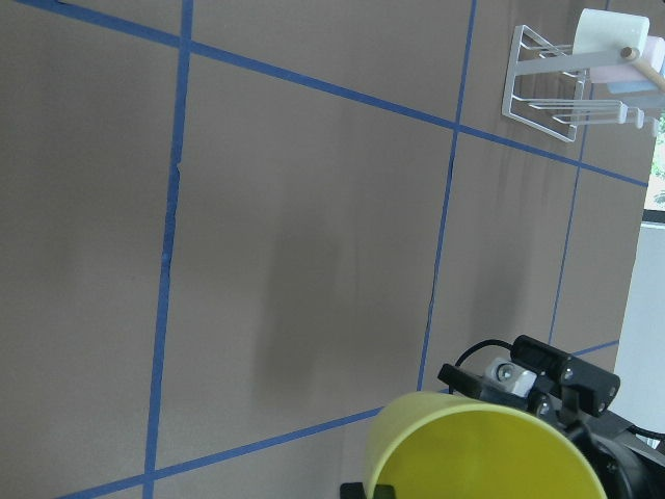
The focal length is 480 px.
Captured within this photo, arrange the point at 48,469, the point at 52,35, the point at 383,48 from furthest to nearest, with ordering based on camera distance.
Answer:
the point at 383,48 → the point at 48,469 → the point at 52,35

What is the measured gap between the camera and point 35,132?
13.97 inches

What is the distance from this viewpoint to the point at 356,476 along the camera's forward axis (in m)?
0.65

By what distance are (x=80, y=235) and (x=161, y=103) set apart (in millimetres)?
128

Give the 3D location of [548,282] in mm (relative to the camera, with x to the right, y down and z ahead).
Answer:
(410, 57, 923)

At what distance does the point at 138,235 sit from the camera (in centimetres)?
41.4

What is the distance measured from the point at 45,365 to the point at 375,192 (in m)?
0.38

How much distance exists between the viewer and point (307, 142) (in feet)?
1.68

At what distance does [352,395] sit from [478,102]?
444mm

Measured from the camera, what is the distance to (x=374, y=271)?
610mm

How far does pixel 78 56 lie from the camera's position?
0.36 meters

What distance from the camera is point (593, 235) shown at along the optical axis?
1.02 meters

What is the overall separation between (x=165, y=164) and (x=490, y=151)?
0.50 meters

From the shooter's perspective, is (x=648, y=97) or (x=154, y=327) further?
(x=648, y=97)

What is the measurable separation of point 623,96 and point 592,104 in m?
0.17

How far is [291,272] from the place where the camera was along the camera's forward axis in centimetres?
52.7

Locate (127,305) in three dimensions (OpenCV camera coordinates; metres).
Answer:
(-0.178, 0.046, 0.418)

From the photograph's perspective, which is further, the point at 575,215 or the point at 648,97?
the point at 575,215

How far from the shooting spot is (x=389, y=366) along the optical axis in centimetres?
65.7

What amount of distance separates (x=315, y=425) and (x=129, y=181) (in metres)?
0.36

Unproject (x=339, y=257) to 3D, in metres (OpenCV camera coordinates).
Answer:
(0.007, 0.006, 0.568)

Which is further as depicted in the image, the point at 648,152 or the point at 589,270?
the point at 648,152

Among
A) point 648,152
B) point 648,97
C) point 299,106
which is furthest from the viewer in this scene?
point 648,152
